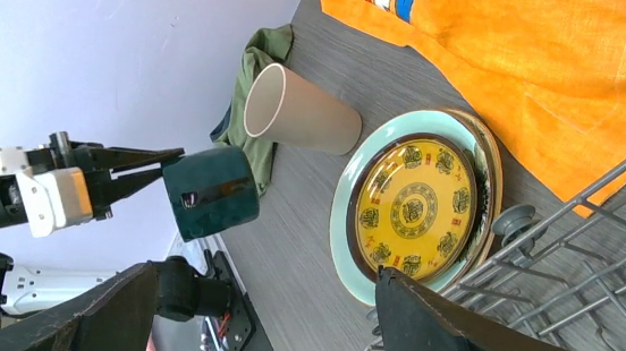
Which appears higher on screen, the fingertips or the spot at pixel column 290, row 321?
the fingertips
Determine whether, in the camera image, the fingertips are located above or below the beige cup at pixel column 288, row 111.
below
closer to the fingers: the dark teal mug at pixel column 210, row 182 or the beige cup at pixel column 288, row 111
dark teal mug
